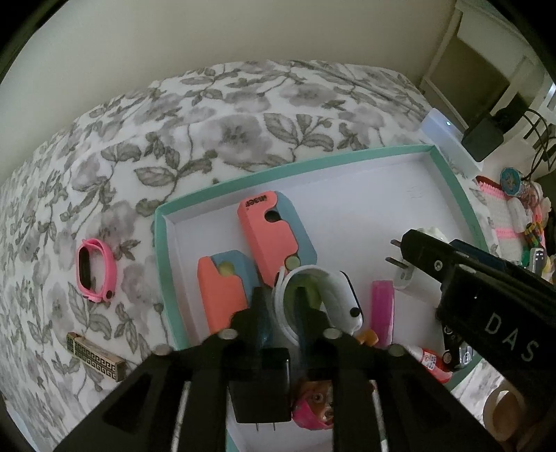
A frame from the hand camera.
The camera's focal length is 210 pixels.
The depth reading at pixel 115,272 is 0.155 m.
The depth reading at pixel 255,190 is 0.168 m.
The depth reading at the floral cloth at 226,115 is 0.214 m.
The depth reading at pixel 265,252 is 0.143 m.
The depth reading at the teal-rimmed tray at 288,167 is 0.159 m.
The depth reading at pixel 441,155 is 0.175 m.
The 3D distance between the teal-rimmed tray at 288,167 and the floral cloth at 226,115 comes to 0.124 m.
